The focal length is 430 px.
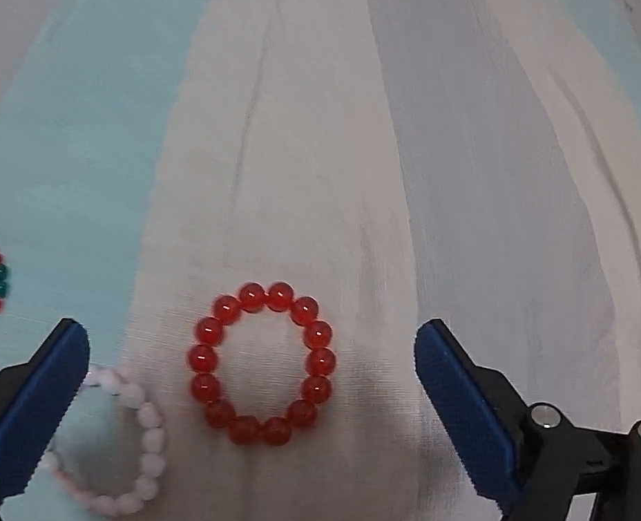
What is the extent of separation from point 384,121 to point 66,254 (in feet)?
0.701

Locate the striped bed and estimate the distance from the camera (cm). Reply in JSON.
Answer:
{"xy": [286, 50], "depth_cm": 29.4}

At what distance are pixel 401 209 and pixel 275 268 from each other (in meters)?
0.081

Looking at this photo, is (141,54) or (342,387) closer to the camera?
(342,387)

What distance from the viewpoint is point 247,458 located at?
0.178 m

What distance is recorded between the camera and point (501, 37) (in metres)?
0.343

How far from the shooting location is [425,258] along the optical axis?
23.0 centimetres

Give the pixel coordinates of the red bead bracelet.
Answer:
(262, 365)

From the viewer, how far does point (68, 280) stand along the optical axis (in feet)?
0.643

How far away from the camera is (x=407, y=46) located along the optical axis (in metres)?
0.315

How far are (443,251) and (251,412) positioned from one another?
13.2 cm

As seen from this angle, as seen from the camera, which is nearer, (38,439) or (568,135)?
(38,439)

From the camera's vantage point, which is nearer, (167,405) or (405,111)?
(167,405)

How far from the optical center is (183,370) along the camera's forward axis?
0.189 m

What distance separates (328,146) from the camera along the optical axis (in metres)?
0.255

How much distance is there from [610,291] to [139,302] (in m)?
0.289

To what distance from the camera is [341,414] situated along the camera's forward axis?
0.191 metres

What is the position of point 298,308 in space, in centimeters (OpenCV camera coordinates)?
(-1.0, 2.3, 20.7)

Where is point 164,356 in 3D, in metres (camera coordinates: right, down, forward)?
(-0.072, 0.047, 0.190)
